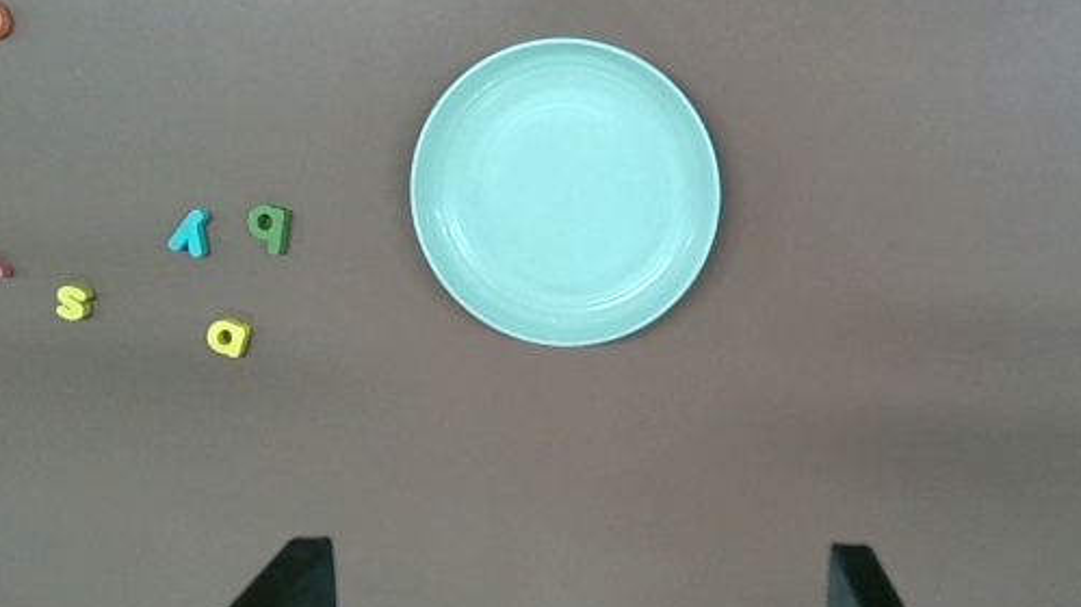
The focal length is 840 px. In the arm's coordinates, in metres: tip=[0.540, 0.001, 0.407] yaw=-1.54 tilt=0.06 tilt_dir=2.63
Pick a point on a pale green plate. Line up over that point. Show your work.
Pale green plate: pixel (566, 191)
Spot straight below the gripper: (641, 245)
Offset right in the image ≈ -0.049 m
Offset up in the image ≈ 0.036 m
Image right, in the arm's axes = (cos(yaw), sin(yaw)) = (cos(-1.54), sin(-1.54)) = (0.031, -1.000)
Image up, in the arm's axes = (-sin(yaw), cos(yaw)) = (1.000, 0.031)
Move = offset right · image right + offset up · image up = -0.049 · (0.031, -1.000) + 0.036 · (1.000, 0.031) = (0.034, 0.050) m
Goal = tip + move = (0.540, 0.001) + (0.034, 0.050) = (0.574, 0.051) m
Distance to move = √(0.034² + 0.050²) = 0.060 m
Lined up already (within 0.02 m)? 0.060 ≥ 0.02, so no
